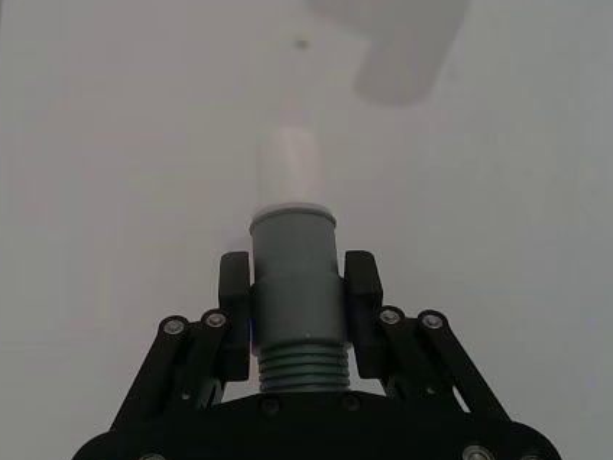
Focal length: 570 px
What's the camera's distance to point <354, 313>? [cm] 14.2
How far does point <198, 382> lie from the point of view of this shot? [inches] 4.7
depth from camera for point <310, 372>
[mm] 134
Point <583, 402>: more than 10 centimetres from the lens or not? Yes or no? Yes
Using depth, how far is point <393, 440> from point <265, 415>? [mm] 22
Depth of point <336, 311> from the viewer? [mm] 142
